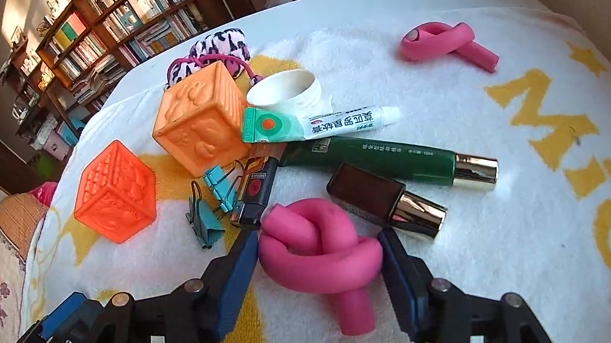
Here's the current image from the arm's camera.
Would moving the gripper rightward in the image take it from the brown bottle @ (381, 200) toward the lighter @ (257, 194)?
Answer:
No
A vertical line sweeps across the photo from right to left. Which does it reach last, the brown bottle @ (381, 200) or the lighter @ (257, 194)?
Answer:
The lighter
